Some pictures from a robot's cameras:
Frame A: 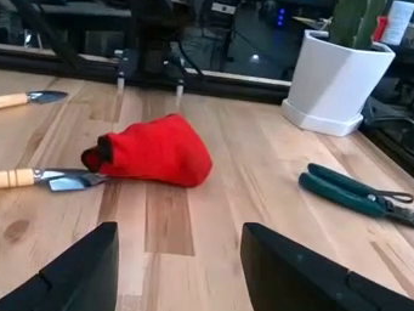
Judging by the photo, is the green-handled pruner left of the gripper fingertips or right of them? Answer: Right.
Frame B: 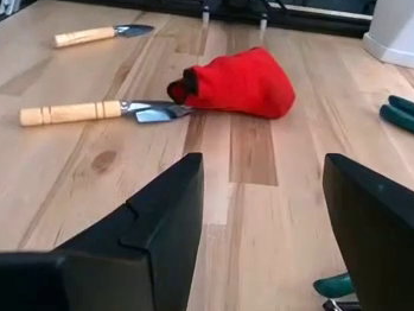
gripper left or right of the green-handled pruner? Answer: Left.
